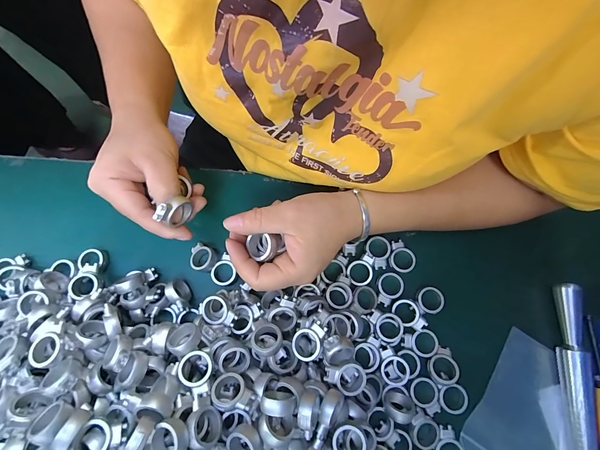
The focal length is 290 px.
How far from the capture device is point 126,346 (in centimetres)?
23.3

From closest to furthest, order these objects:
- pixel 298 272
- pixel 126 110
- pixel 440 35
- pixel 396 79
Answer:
pixel 440 35
pixel 396 79
pixel 298 272
pixel 126 110

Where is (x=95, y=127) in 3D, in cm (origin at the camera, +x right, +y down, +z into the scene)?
(-80.6, -38.5, 114.5)

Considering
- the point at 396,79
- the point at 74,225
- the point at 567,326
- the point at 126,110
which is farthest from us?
the point at 74,225

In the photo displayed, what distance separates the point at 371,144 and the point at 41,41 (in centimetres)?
98.4

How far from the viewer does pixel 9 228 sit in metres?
0.327

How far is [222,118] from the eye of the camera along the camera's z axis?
0.235 meters

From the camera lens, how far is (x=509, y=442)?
0.856 feet

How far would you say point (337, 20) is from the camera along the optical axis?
0.156 m

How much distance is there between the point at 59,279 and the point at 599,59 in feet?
1.396

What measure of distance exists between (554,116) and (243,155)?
0.262m

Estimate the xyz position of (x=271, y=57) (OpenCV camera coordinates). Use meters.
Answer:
(-0.019, -0.109, 0.189)

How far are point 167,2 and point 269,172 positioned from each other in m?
0.162

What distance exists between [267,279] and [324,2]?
177 mm

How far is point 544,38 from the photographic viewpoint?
0.126 meters

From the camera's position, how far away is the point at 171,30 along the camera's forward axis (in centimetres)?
18.9

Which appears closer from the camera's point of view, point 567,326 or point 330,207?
point 330,207

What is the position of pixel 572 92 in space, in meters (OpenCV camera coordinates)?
(0.134, -0.065, 0.143)

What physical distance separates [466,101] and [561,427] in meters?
0.309

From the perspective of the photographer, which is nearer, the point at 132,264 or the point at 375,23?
the point at 375,23

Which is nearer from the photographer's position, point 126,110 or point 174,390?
point 174,390

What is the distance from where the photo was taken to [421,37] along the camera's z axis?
0.491 feet

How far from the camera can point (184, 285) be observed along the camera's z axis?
0.299 m
